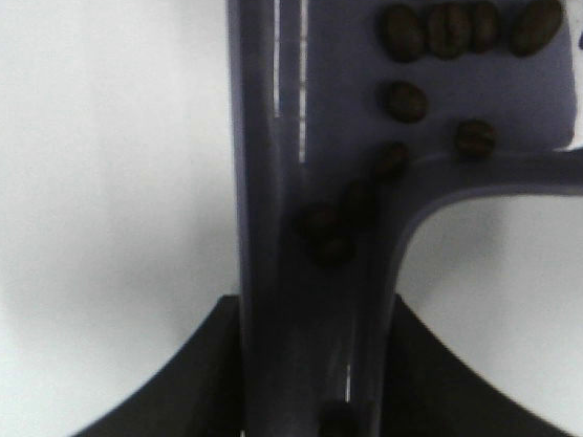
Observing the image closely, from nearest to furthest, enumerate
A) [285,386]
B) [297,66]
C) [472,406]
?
[472,406] < [297,66] < [285,386]

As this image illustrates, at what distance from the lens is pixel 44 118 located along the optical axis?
11.1 centimetres

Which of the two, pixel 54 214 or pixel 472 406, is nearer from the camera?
pixel 472 406

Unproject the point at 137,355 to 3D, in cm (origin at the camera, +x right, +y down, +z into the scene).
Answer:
(-3.8, 3.4, 13.3)

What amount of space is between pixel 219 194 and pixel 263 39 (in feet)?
0.116

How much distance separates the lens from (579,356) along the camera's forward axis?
0.129 metres

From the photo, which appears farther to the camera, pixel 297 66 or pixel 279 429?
pixel 279 429

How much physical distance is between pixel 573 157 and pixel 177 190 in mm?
85

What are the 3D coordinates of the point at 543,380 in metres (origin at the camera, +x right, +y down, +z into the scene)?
(0.064, 0.041, 0.132)

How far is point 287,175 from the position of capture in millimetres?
110

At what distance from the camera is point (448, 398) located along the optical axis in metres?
0.077

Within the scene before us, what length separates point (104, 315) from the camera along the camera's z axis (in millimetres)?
129

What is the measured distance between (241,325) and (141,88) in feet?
0.175

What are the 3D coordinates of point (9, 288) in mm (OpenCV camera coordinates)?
(-67, 17, 127)

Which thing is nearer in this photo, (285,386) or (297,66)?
(297,66)

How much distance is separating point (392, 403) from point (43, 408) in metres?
0.094

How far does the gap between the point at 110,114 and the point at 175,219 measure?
0.027 meters

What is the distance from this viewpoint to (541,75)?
101 millimetres

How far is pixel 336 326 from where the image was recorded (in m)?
0.121

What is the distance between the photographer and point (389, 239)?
111 mm

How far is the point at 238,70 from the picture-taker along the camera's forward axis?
10.3cm

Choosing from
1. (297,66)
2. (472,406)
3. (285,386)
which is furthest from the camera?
(285,386)

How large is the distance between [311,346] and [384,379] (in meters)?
0.022
